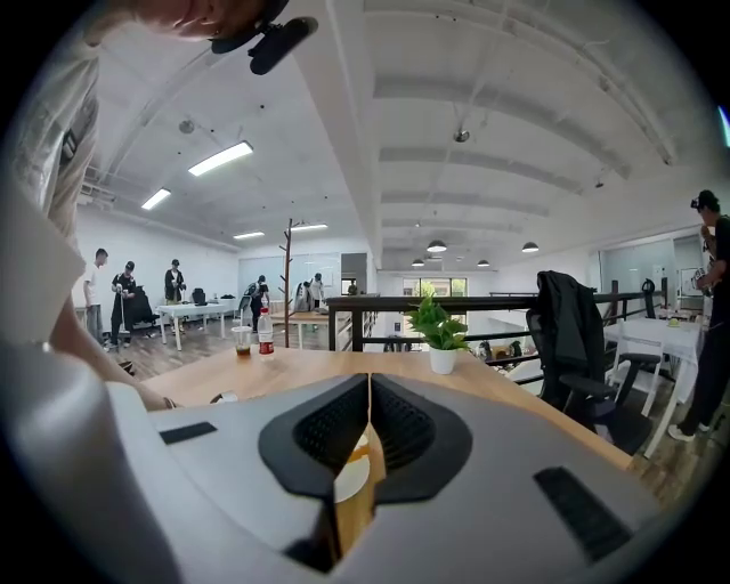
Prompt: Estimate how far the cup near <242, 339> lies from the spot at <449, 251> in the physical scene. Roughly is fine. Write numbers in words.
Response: three hundred three inches

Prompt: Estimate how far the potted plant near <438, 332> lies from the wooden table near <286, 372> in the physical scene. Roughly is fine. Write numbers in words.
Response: twenty-three inches

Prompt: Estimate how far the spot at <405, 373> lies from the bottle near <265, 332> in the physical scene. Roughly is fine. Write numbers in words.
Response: twenty-three inches

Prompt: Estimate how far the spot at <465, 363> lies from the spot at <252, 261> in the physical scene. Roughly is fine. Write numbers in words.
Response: two hundred ninety-two inches

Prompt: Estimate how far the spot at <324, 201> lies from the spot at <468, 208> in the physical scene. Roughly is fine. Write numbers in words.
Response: one hundred sixty-seven inches

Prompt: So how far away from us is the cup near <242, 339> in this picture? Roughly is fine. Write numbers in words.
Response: twenty-six inches

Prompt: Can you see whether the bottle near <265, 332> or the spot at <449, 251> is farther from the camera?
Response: the spot at <449, 251>

